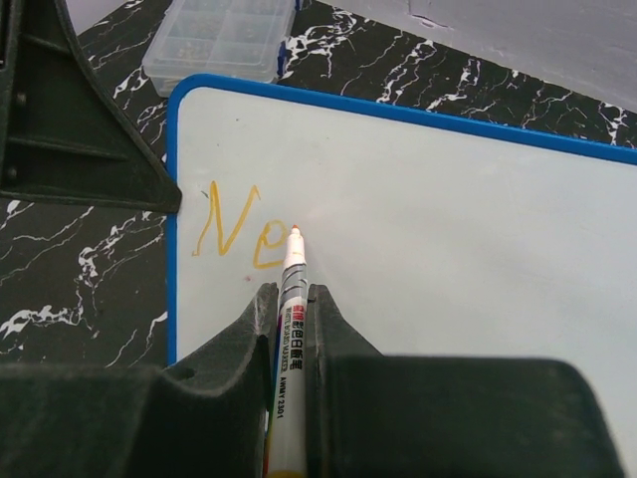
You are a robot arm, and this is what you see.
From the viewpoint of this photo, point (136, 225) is 38 cm away.
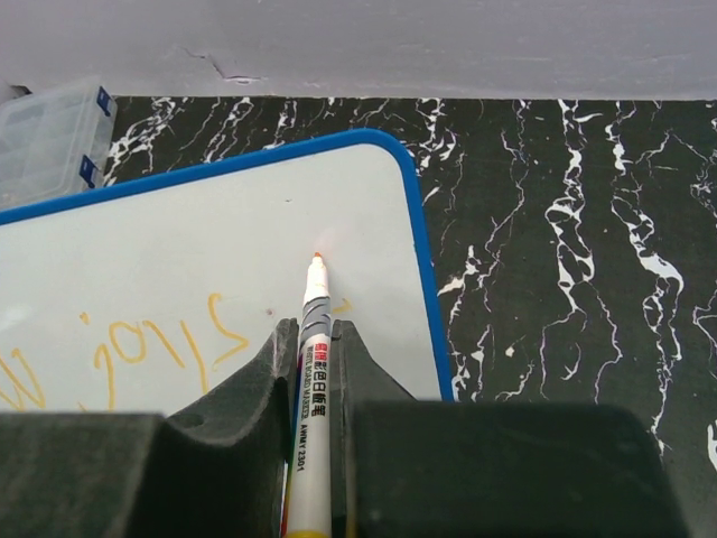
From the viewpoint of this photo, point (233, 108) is 54 cm away.
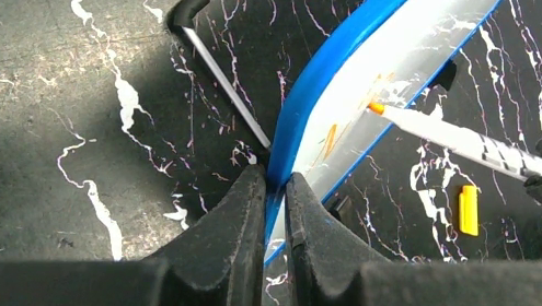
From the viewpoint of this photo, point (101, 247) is 25 cm away.
